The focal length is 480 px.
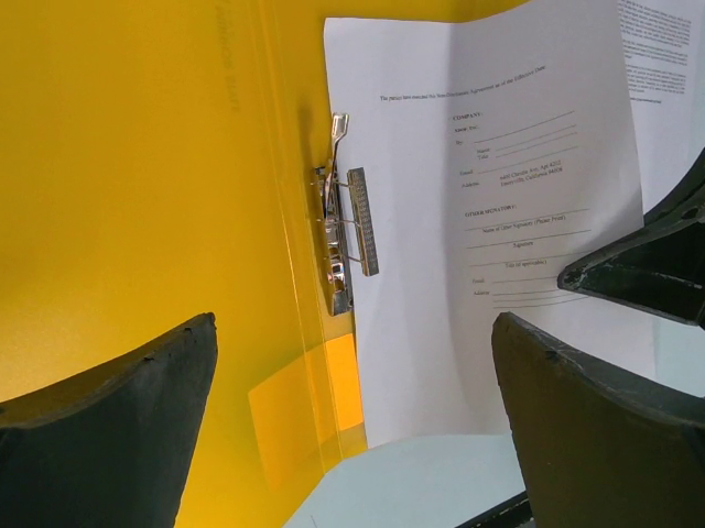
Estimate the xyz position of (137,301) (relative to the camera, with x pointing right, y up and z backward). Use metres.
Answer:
(-0.110, -0.019, -0.242)

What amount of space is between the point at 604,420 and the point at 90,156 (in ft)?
0.75

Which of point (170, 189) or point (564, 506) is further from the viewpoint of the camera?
point (170, 189)

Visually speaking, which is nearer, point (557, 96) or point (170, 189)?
point (170, 189)

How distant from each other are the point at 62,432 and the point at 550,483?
9.7 centimetres

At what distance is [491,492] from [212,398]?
315 mm

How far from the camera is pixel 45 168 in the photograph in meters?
0.21

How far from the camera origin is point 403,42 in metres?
0.32

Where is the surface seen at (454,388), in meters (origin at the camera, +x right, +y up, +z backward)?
(0.079, -0.097, -0.366)

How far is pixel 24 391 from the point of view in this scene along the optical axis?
0.21m

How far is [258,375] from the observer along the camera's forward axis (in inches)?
11.31

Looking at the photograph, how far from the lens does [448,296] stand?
0.36 meters

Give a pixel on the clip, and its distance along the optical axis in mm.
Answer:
(340, 237), 311 mm

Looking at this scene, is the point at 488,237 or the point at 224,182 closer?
the point at 224,182

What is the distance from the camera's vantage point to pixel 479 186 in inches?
13.12

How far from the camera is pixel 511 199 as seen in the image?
0.32 metres

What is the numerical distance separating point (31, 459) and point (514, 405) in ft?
0.36

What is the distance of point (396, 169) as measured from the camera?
0.33 meters
